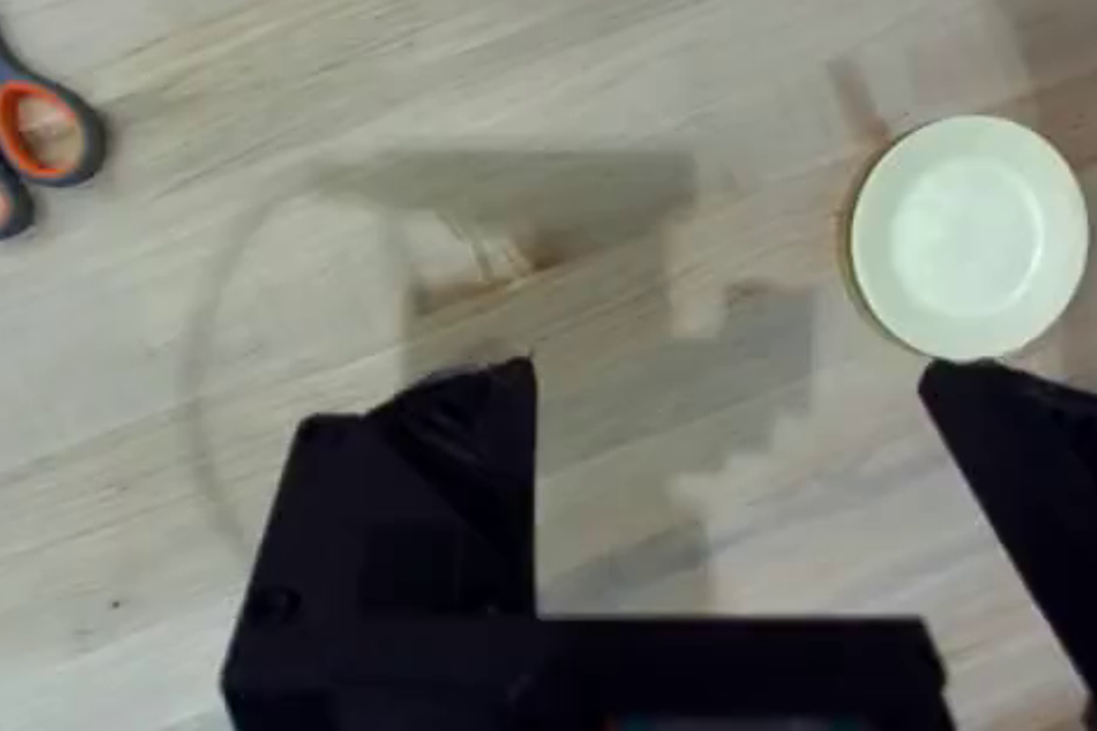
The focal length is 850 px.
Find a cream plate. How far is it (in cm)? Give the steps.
Pixel: (966, 235)
Edges: (845, 237), (1091, 237)
Size in pixels = 1091 - 845 = 246 px
Physical size ≈ 11.9 cm
Depth = focal length * physical size / size in pixels = 850 * 11.9 / 246 = 41.1 cm
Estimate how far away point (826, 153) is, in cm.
40.3
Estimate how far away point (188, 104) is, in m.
0.38
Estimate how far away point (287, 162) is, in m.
0.39
